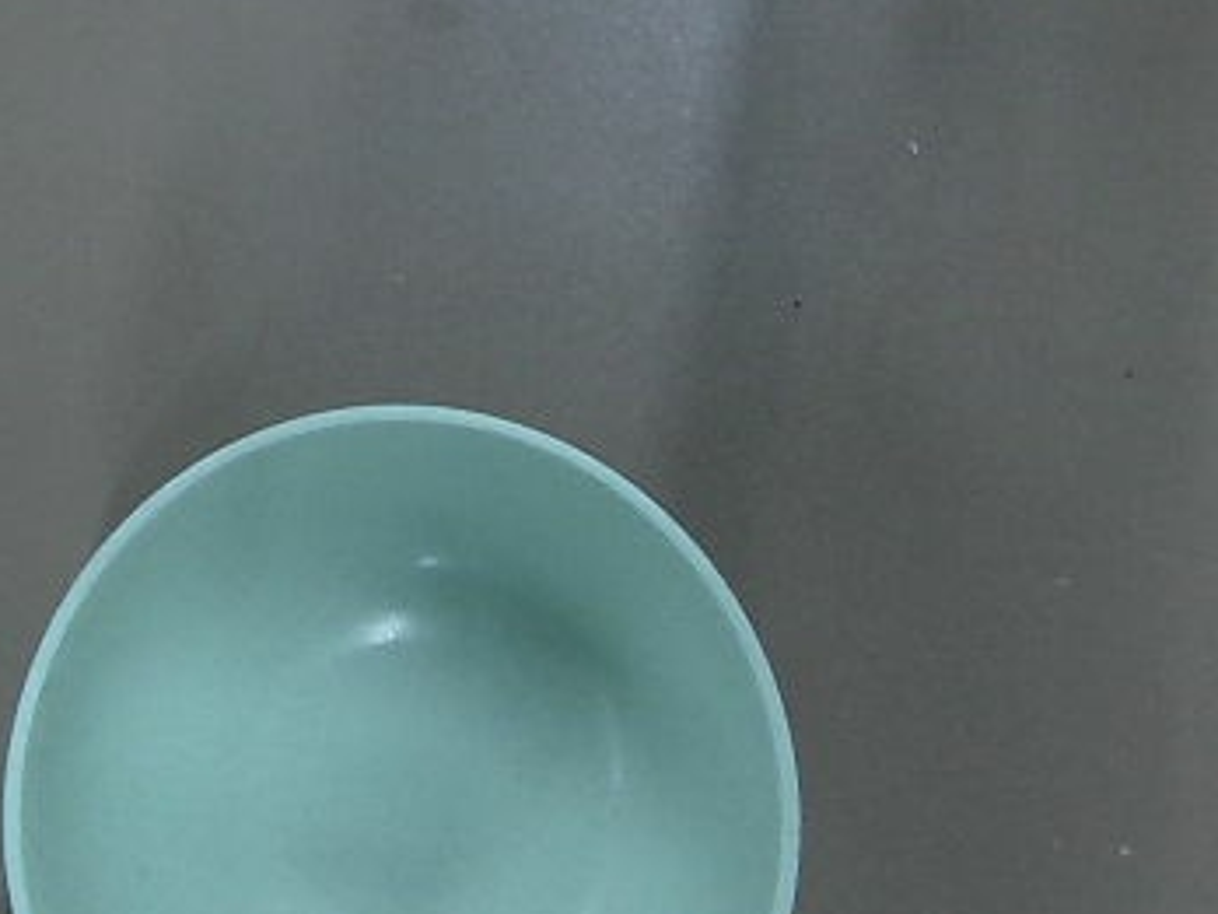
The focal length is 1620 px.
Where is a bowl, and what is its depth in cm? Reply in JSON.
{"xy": [400, 810], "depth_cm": 32.4}
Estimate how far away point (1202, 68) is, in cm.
35.7
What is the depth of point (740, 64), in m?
0.364
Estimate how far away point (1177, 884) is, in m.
0.317
